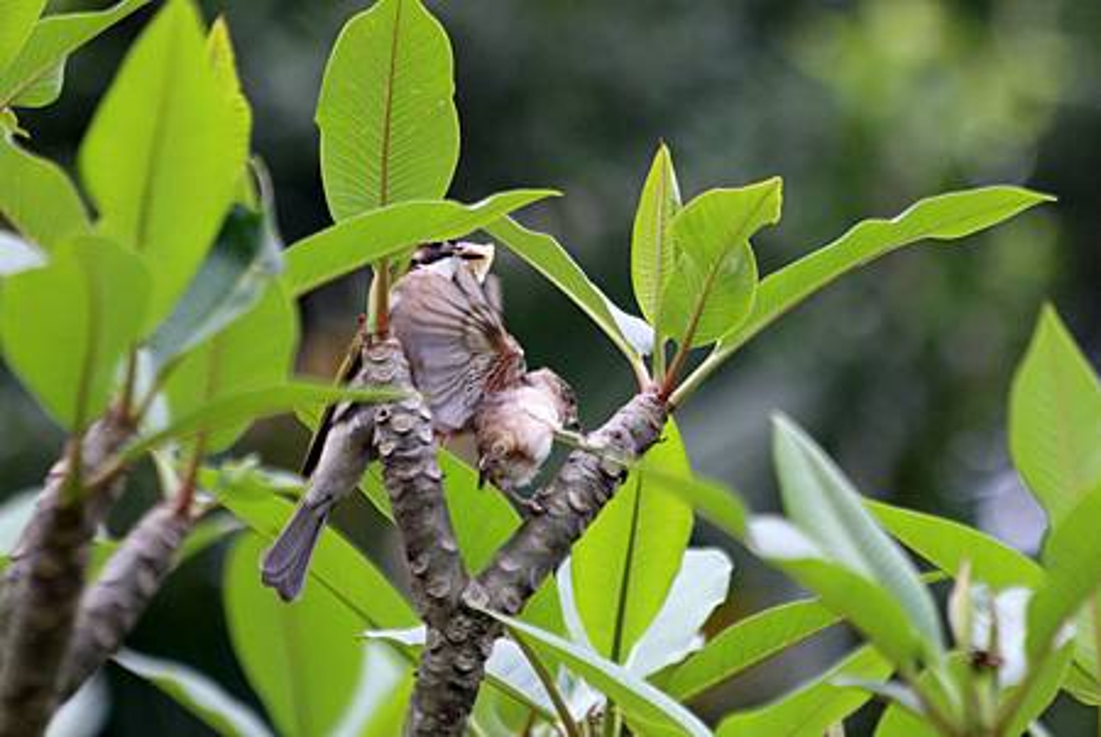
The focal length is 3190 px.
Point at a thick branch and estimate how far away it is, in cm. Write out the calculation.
Pixel: (524, 569)
Edge pixels: (407, 733), (652, 395)
Span in the image = sqrt((652 - 407)^2 + (733 - 395)^2) = 417 px
Real span: about 15.9 cm
Distance = focal length * real span / span in the image = 3190 * 15.9 / 417 = 121.6 cm
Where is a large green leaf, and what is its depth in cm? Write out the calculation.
Pixel: (874, 246)
Edge pixels: (703, 368), (1043, 194)
Span in the image = sqrt((1043 - 703)^2 + (368 - 194)^2) = 382 px
Real span: about 15.4 cm
Distance = focal length * real span / span in the image = 3190 * 15.4 / 382 = 128.6 cm
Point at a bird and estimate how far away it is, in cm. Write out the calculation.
Pixel: (451, 392)
Edge pixels: (267, 583), (502, 319)
Span in the image = sqrt((502 - 267)^2 + (583 - 319)^2) = 353 px
Real span: about 15.0 cm
Distance = focal length * real span / span in the image = 3190 * 15.0 / 353 = 135.6 cm
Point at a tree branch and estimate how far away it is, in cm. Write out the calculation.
Pixel: (414, 486)
Edge pixels: (382, 341), (446, 628)
Span in the image = sqrt((446 - 382)^2 + (628 - 341)^2) = 294 px
Real span: about 11.2 cm
Distance = focal length * real span / span in the image = 3190 * 11.2 / 294 = 121.5 cm
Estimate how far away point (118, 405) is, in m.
1.057
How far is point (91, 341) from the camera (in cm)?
103.3
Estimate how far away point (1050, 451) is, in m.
1.206
